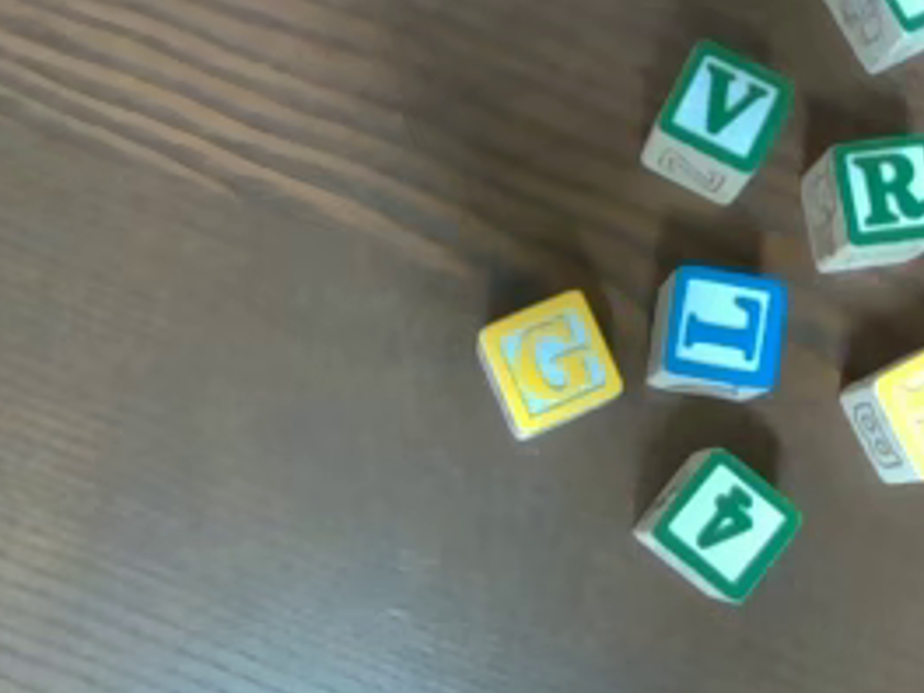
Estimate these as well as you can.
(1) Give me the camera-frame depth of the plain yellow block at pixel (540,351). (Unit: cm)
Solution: 30.3 centimetres.
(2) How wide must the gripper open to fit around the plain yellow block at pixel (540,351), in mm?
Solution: 31 millimetres.
